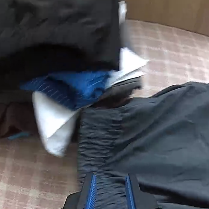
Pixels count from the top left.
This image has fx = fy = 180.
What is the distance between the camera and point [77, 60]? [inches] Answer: 6.6 inches
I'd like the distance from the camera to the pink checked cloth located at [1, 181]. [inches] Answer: 7.8 inches
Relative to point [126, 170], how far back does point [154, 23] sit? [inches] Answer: 9.0 inches
